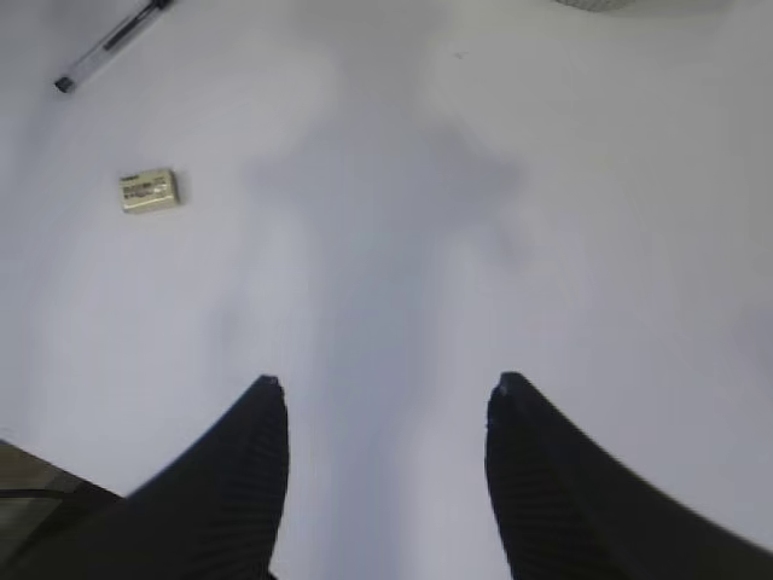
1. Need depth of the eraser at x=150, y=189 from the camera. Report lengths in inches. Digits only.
14.5
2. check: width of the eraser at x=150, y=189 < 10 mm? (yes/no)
No
